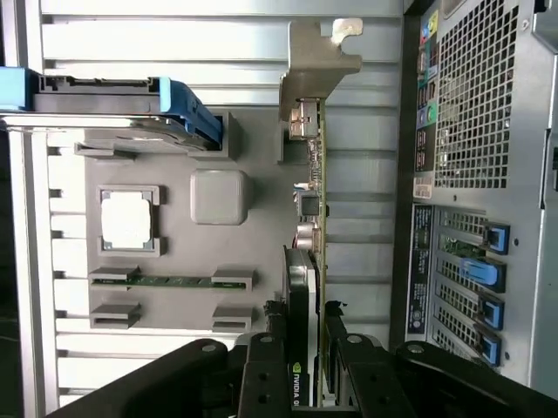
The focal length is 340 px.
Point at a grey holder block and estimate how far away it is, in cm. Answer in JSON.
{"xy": [119, 317], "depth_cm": 30.4}
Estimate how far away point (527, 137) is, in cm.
16.0
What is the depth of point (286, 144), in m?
0.306
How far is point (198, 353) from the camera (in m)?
0.097
